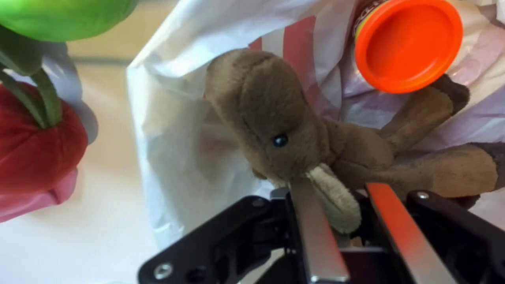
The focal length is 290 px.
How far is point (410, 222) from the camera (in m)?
0.10
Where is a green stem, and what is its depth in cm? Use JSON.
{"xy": [41, 79], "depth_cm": 18.5}
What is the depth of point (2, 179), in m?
0.19
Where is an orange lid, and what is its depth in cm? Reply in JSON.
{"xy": [409, 38], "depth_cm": 15.4}
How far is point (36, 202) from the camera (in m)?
0.30
